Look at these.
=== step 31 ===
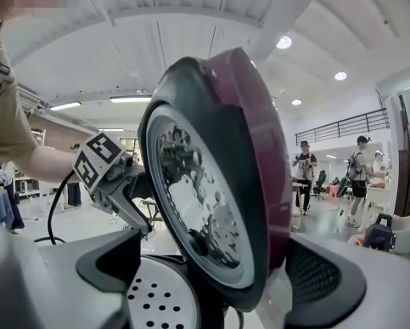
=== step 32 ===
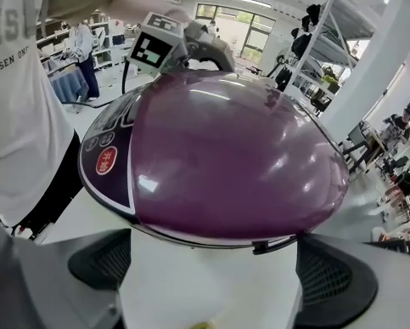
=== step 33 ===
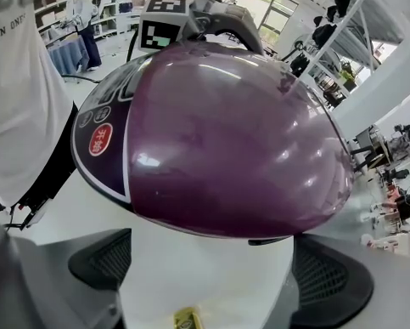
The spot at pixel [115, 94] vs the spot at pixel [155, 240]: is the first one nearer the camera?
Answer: Yes.
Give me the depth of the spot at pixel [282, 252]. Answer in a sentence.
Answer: Its depth is about 26 centimeters.
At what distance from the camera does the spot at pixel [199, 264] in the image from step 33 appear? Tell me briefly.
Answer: 22 centimeters, roughly.
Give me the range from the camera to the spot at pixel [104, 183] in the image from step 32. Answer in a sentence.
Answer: It's about 8 centimeters away.
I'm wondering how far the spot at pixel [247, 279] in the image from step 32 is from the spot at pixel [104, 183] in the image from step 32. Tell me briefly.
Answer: roughly 31 centimeters
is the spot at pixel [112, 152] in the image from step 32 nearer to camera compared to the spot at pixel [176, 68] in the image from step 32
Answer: Yes.
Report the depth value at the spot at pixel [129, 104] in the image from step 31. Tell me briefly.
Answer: Approximately 326 centimeters.
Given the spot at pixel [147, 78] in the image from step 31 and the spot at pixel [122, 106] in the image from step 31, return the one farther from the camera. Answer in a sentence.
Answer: I think the spot at pixel [122, 106] in the image from step 31.
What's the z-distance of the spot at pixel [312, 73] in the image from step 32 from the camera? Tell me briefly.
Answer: Estimated at 108 centimeters.
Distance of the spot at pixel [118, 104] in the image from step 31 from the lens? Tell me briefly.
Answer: Around 319 centimeters.
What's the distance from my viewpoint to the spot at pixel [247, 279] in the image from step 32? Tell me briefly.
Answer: Estimated at 20 centimeters.
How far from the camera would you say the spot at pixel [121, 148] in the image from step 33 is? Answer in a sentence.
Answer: The spot at pixel [121, 148] in the image from step 33 sits about 7 centimeters away.
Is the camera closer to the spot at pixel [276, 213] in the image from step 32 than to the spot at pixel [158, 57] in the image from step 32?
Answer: Yes.
